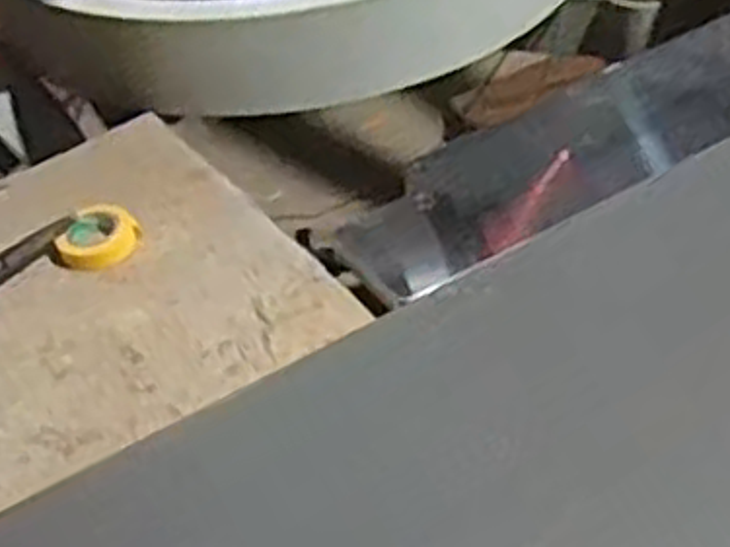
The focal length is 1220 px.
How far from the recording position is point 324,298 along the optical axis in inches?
35.25

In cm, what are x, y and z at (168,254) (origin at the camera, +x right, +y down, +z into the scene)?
(-15.3, -1.5, 94.3)

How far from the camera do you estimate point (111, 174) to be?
3.476 ft

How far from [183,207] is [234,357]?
0.169 m

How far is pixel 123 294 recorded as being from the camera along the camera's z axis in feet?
3.015

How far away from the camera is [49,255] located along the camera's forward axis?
947 mm

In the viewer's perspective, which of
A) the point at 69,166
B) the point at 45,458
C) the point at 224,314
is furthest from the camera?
the point at 69,166

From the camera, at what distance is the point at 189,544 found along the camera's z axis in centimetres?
93.9

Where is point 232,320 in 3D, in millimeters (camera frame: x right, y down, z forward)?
(-97, 34, 890)

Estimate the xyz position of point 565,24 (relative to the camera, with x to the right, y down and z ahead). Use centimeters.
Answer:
(21.0, -26.1, 130.0)

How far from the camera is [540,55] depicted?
128.4cm

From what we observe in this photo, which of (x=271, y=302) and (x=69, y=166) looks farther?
(x=69, y=166)

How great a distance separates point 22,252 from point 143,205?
0.350 ft

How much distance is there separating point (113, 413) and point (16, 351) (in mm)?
108

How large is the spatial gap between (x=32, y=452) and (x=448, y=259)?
0.692m

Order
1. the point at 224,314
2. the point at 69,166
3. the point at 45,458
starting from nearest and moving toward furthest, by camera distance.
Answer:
the point at 45,458 < the point at 224,314 < the point at 69,166

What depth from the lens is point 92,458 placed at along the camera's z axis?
0.808 m

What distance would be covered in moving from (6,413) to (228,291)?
0.186 m

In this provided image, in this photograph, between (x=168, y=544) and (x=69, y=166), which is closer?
(x=168, y=544)

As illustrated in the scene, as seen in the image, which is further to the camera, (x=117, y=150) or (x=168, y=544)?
(x=117, y=150)

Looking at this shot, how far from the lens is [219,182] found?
99.8cm

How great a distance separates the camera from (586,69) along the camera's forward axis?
1.319 metres

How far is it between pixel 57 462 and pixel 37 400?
0.200 ft
